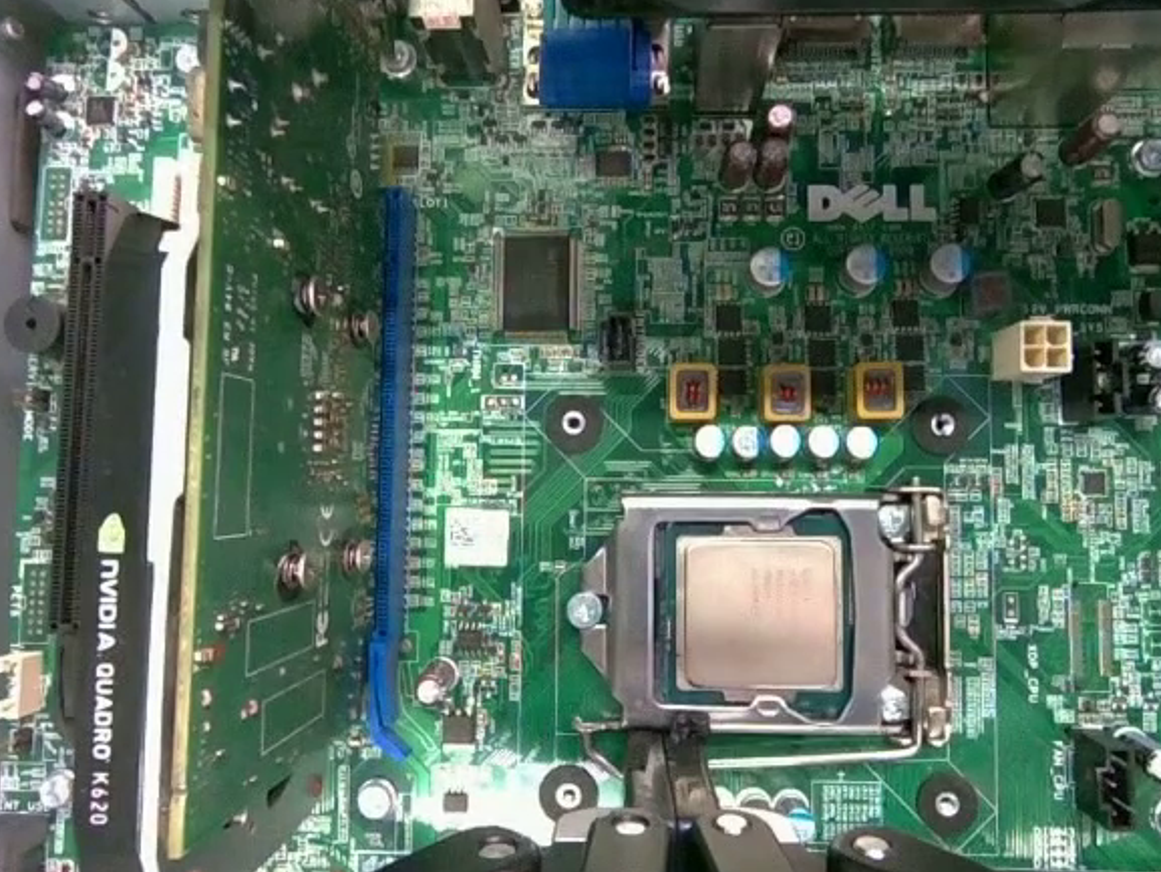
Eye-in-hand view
Q1. For my lab report, what is the width of the white label located at column 475, row 528?
A1. 0.5 inches.

Q2. What's the distance to the motherboard located at column 761, row 425 from the camera position?
A2. 6.3 inches.

